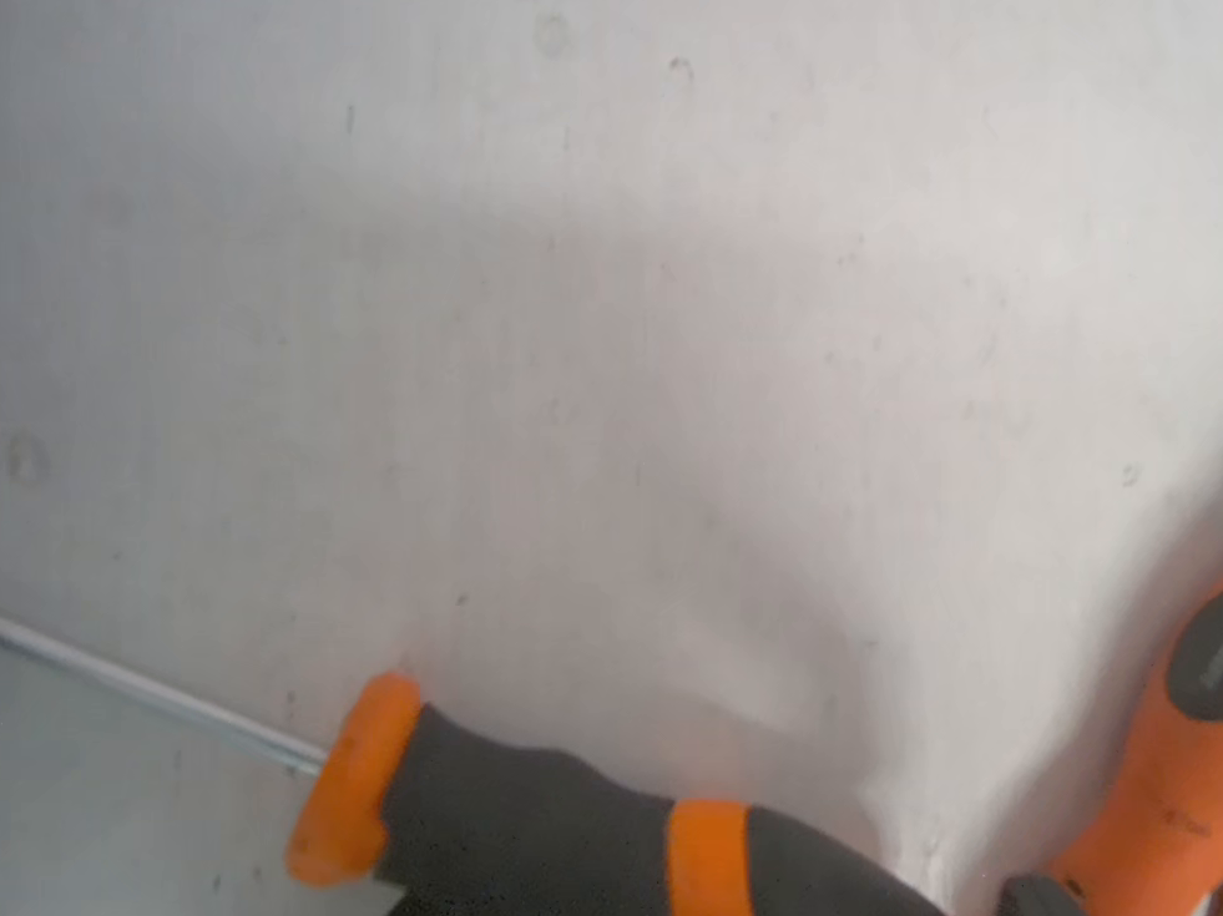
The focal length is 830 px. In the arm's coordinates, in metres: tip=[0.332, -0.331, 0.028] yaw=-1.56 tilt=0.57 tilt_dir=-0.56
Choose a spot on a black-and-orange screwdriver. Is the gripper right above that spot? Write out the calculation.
Black-and-orange screwdriver: at (560, 829)
Going straight down, the gripper lands at: (682, 889)
Gap right in the picture ~ -0.016 m
Gap up in the picture ~ 0.011 m
Picture right, in the arm's axes = (cos(yaw), sin(yaw)) = (cos(-1.56), sin(-1.56)) = (0.011, -1.000)
Picture up, in the arm's axes = (-sin(yaw), cos(yaw)) = (1.000, 0.011)
Move = gap right * picture right + gap up * picture up = -0.016 * (0.011, -1.000) + 0.011 * (1.000, 0.011) = (0.011, 0.016) m
Goal = tip + move = (0.332, -0.331) + (0.011, 0.016) = (0.343, -0.315) m
Length of the move = sqrt(0.011**2 + 0.016**2) = 0.019 m
Lined up (within 0.02 m)? 0.019 < 0.02, so yes
